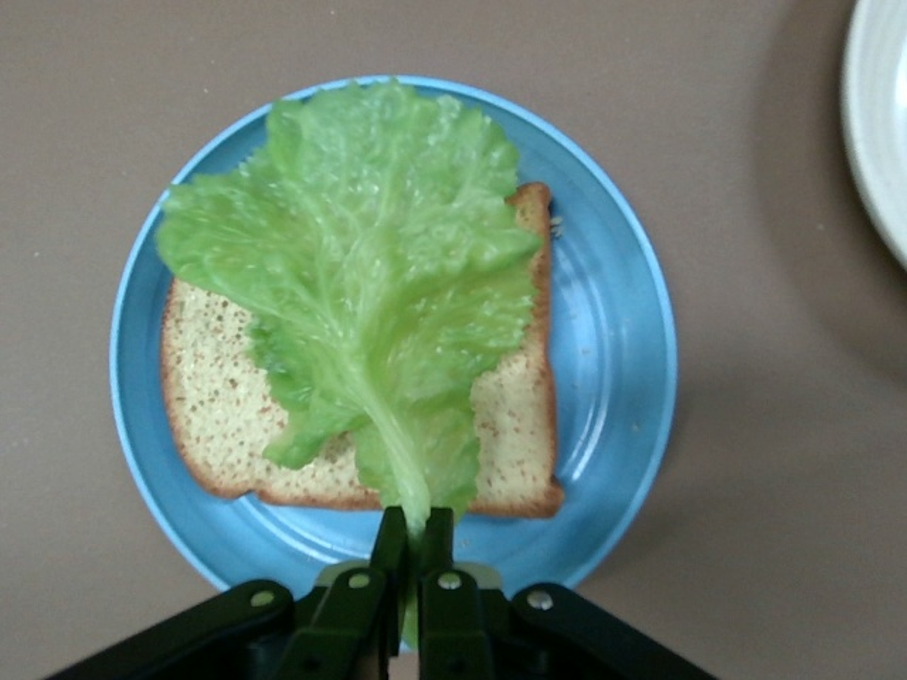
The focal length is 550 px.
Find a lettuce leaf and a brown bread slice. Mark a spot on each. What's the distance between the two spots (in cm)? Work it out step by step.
Lettuce leaf: at (366, 240), depth ~ 15.7 cm
Brown bread slice: at (224, 417), depth ~ 20.6 cm
Difference in the image plane ~ 8.4 cm
Depth difference = 20.6 - 15.7 = 4.9 cm
Straight-line distance = sqrt(difference in the image plane**2 + depth difference**2) = sqrt(8.4**2 + 4.9**2) = 9.7 cm
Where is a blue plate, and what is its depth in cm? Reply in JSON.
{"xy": [612, 329], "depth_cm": 20.0}
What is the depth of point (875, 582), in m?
0.202
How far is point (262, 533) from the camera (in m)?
0.218
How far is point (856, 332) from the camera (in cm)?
19.9
